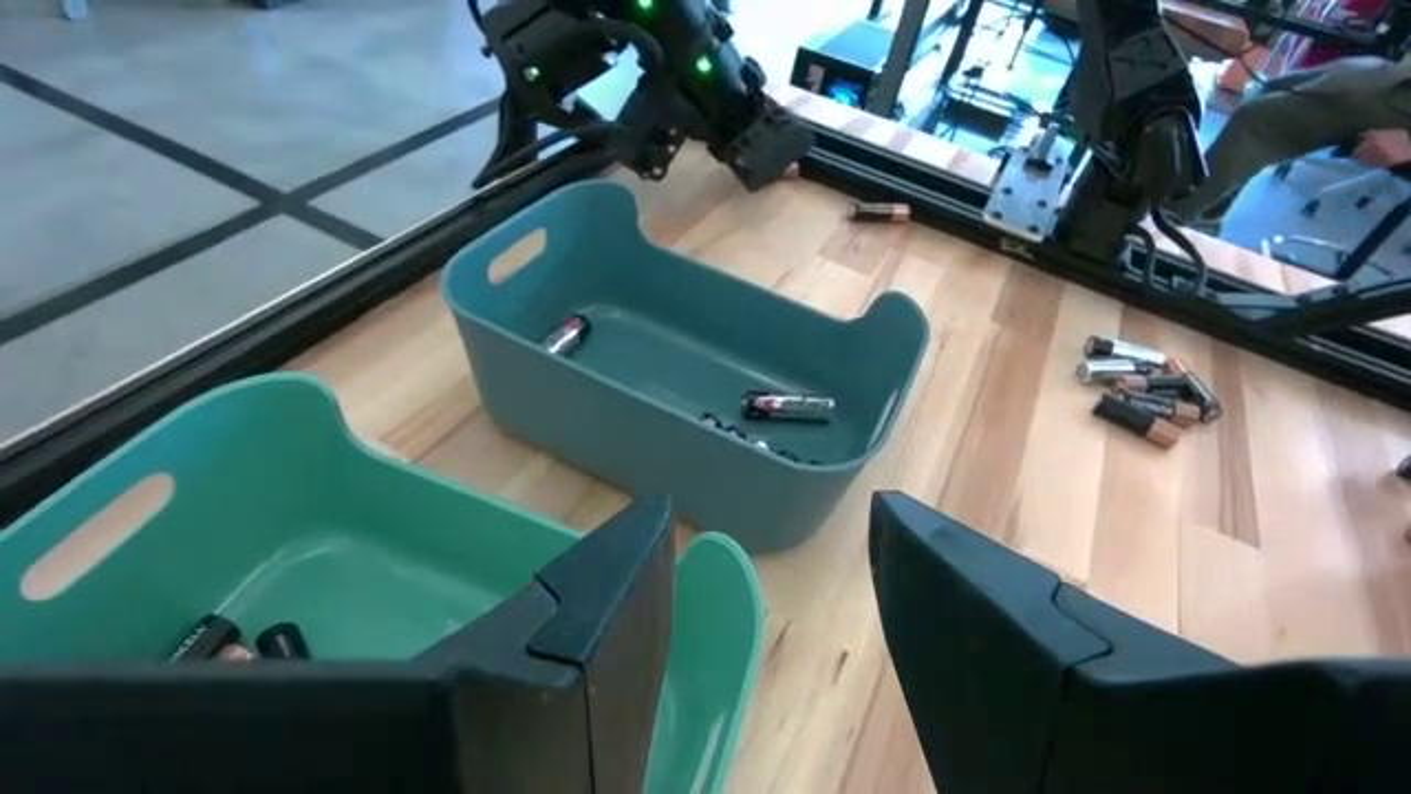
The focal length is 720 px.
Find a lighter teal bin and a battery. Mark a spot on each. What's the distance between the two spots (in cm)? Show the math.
Lighter teal bin: at (697, 338), depth ≈ 41.7 cm
Battery: at (766, 406), depth ≈ 38.0 cm
Gap across the image ≈ 5.4 cm
Depth gap = 41.7 − 38.0 = 3.7 cm
Distance = √(gap across the image² + depth gap²) = √(5.4² + 3.7²) = 6.5 cm
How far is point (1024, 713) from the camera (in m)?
0.064
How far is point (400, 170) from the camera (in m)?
2.097
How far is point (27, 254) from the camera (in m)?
1.595
